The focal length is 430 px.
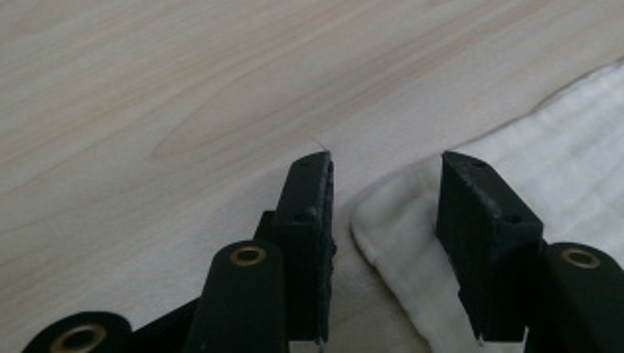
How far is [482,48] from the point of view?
0.433ft

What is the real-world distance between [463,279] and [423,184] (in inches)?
1.53

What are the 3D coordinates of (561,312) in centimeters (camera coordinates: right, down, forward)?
(3.5, 1.9, 5.8)

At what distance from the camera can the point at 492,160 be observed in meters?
0.12

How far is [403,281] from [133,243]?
71mm

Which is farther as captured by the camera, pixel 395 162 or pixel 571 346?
pixel 395 162

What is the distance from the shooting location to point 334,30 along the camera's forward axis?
0.456 ft

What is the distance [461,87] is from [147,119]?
3.75 inches

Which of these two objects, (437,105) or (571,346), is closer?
(571,346)

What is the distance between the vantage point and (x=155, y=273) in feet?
0.37

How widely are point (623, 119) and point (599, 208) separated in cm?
3.1

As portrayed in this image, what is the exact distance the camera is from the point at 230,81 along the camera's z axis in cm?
13.5

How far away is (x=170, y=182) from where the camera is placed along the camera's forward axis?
12.3 centimetres

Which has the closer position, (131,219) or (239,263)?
(239,263)

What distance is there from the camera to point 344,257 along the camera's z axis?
11.1 centimetres

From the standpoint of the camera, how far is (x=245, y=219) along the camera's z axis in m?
0.12

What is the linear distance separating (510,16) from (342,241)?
94mm

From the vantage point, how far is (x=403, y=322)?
10.4cm

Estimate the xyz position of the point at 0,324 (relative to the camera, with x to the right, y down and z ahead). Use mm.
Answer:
(-76, 36, 113)

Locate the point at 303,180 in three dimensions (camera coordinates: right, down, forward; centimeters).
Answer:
(-0.2, 0.1, 8.6)

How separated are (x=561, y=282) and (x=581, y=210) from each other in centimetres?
6.1
